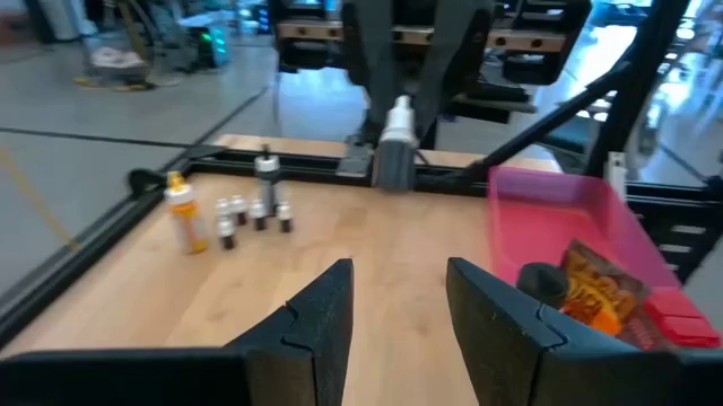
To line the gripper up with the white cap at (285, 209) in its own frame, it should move 13 centimetres to the left and 13 centimetres down.
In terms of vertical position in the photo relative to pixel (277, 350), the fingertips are further up.
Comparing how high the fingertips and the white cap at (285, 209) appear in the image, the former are lower.
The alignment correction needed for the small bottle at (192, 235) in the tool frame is 24 centimetres to the left and 15 centimetres down.
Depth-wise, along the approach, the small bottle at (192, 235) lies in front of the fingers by 35 centimetres.
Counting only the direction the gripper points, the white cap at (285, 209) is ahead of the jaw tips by 40 centimetres.
